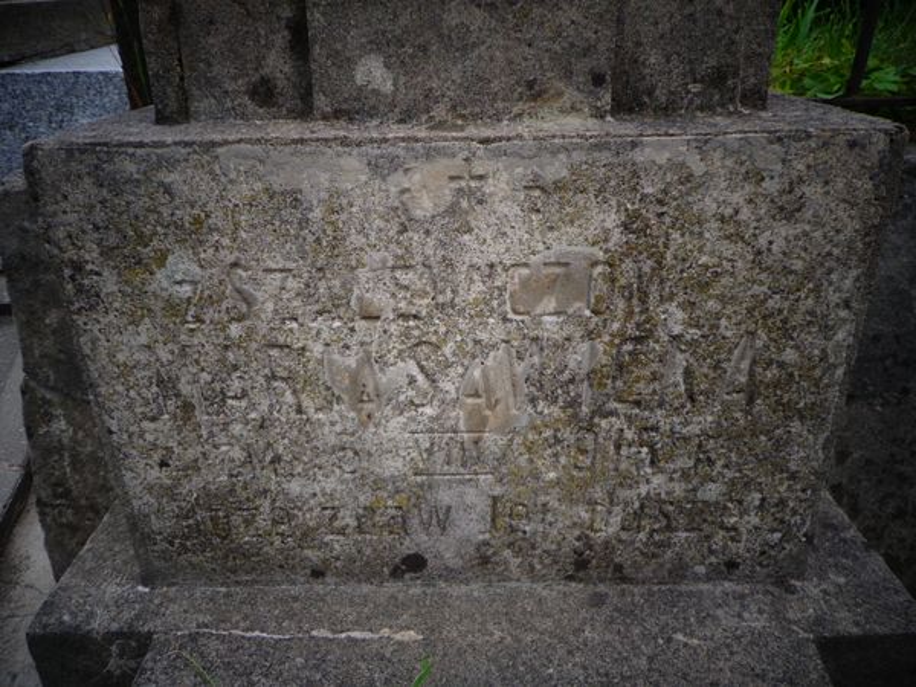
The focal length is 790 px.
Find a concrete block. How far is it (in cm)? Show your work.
Location: (467, 338)
Edges: (77, 338), (852, 332)
Apparent size = √((852 - 77)² + (338 - 332)²) = 775 px
Actual size ≈ 55.5 cm
Depth = focal length · actual size / apparent size = 790 · 55.5 / 775 = 56.6 cm
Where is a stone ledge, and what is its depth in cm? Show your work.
Location: (466, 132)
Edges: (26, 150), (899, 125)
Apparent size = √((899 - 26)² + (150 - 125)²) = 873 px
Actual size ≈ 58.4 cm
Depth = focal length · actual size / apparent size = 790 · 58.4 / 873 = 52.8 cm
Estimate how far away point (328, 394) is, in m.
0.59
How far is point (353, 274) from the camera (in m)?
0.55
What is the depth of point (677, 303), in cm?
55.4
